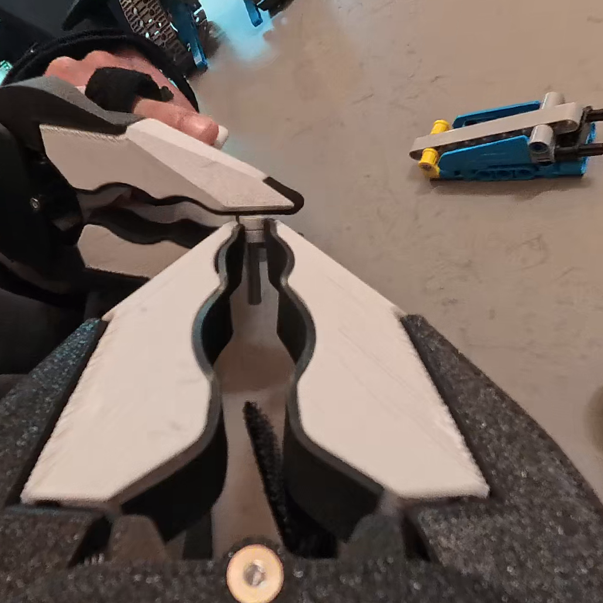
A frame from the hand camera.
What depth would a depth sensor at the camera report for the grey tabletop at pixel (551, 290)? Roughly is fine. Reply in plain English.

The grey tabletop at pixel (551, 290) is at a depth of 180 millimetres.

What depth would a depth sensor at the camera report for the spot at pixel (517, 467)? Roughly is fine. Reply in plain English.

The spot at pixel (517, 467) is at a depth of 71 millimetres.

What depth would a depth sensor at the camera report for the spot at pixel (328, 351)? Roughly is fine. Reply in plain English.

The spot at pixel (328, 351) is at a depth of 88 millimetres.

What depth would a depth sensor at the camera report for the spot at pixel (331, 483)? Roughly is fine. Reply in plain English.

The spot at pixel (331, 483) is at a depth of 71 millimetres.

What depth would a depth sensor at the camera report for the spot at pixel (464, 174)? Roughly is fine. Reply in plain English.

The spot at pixel (464, 174) is at a depth of 215 millimetres.

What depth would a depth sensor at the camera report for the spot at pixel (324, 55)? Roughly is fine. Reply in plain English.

The spot at pixel (324, 55) is at a depth of 330 millimetres.

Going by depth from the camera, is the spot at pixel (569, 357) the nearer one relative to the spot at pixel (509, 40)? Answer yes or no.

Yes

